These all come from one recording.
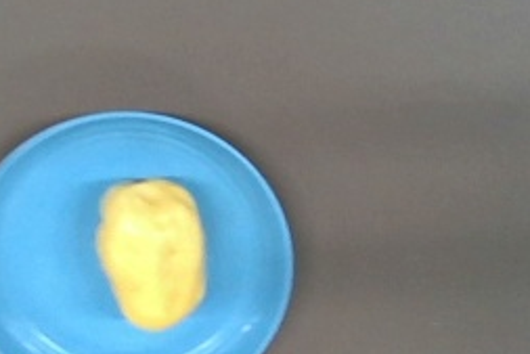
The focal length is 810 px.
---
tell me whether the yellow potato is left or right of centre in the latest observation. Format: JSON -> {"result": "left"}
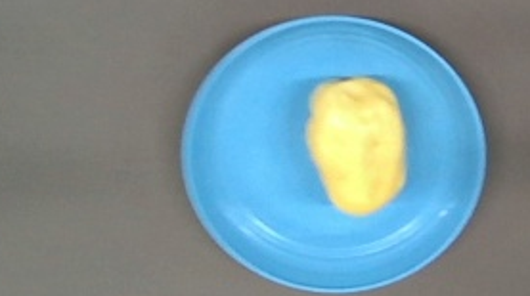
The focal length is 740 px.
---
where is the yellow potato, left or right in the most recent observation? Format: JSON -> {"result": "right"}
